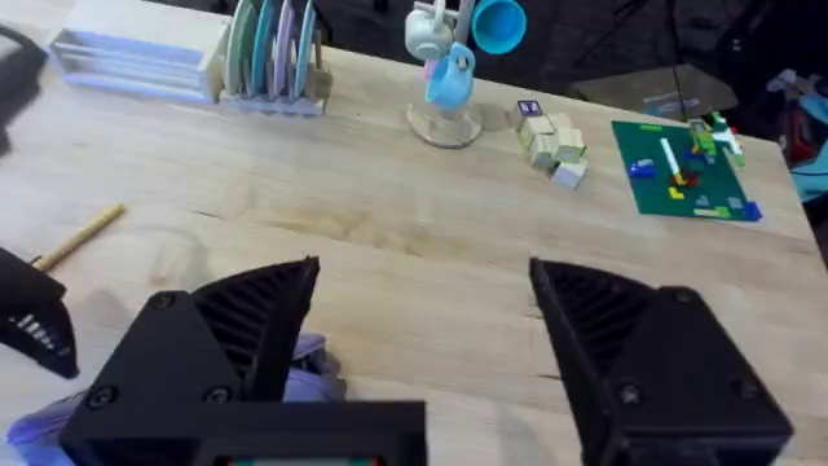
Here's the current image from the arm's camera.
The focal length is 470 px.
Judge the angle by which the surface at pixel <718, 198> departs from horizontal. Roughly 1°.
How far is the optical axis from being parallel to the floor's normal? Roughly 33°.
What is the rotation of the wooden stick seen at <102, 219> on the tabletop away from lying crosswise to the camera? Roughly 59°.
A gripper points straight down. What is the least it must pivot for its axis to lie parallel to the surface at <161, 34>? Roughly 87°.
